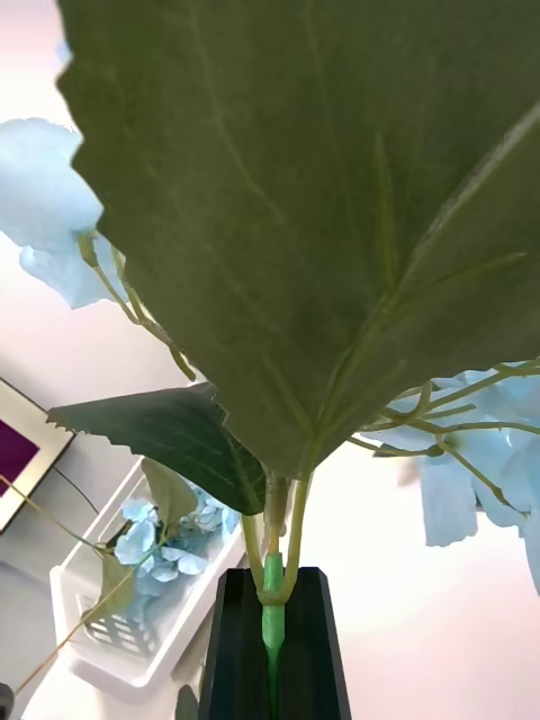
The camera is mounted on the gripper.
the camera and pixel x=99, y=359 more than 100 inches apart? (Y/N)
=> N
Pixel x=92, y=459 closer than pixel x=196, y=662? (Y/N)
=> N
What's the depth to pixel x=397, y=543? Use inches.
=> 15.7 inches
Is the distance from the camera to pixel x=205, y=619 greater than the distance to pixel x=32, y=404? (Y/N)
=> N
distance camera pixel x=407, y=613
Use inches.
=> 13.7 inches
